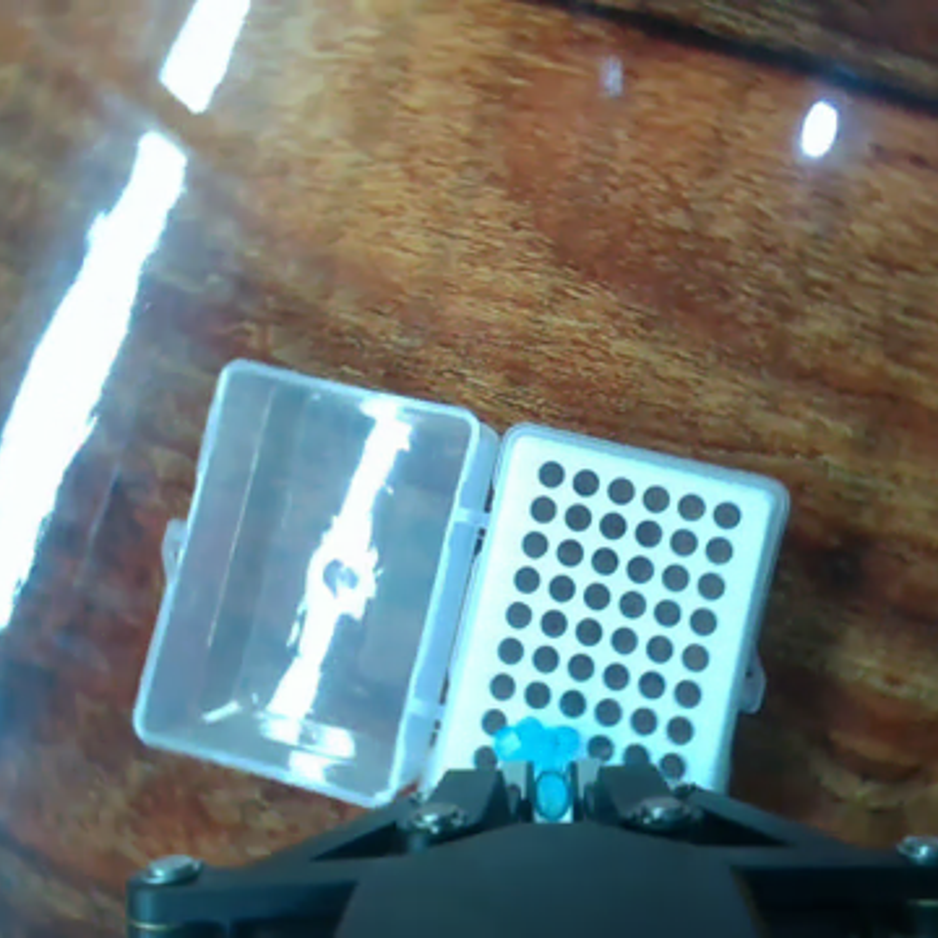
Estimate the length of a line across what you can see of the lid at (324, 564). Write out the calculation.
Physical span ≈ 13.3 cm
Opposite edges: (270, 776), (368, 392)
Apparent span = √((368 − 270)² + (776 − 392)²) = 396 px
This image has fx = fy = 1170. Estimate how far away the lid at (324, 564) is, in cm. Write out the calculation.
Depth = focal length × physical span ÷ apparent span = 1170 × 13.3 ÷ 396 = 39.3 cm
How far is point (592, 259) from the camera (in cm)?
40.4
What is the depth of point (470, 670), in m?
0.341
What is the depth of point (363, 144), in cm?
41.1
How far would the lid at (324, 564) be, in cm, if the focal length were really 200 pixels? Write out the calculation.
Depth = focal length × physical span ÷ apparent span = 200 × 13.3 ÷ 396 = 6.7 cm
